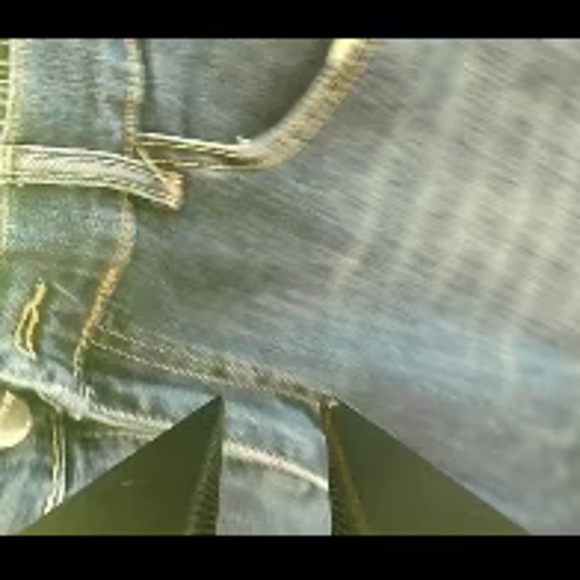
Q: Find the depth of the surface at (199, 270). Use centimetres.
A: Roughly 24.3 centimetres from the viewpoint.
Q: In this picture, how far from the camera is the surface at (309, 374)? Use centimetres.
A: Estimated at 26.6 centimetres.
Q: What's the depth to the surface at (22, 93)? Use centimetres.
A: 21.6 centimetres.
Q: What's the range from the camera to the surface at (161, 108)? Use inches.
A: Around 9.3 inches.
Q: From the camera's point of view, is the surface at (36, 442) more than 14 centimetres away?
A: Yes
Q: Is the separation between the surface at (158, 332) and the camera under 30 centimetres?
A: Yes
